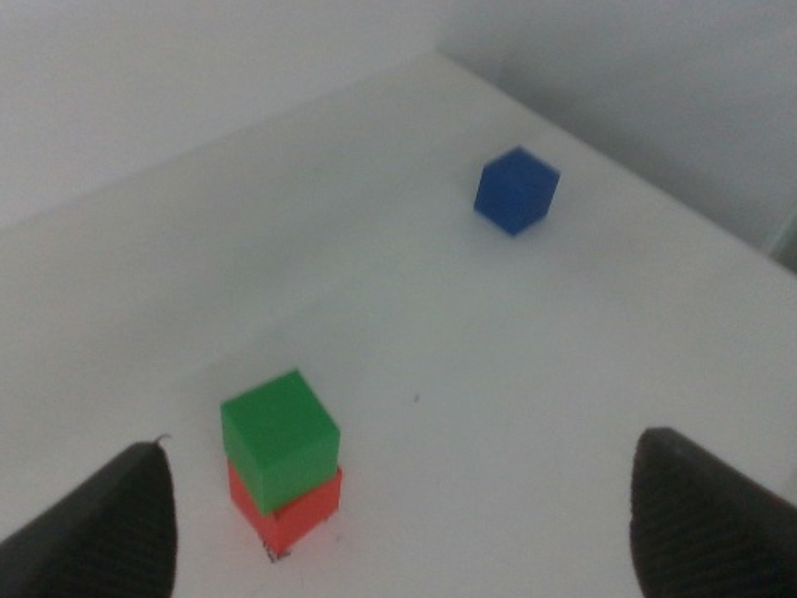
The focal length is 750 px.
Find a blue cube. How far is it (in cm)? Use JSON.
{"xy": [518, 180], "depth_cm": 65.8}
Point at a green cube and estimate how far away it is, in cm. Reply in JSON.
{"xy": [279, 429], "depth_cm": 42.5}
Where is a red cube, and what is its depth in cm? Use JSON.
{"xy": [283, 525], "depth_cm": 45.8}
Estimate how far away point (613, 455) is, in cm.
55.3
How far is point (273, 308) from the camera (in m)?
0.624
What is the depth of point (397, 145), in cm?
78.4
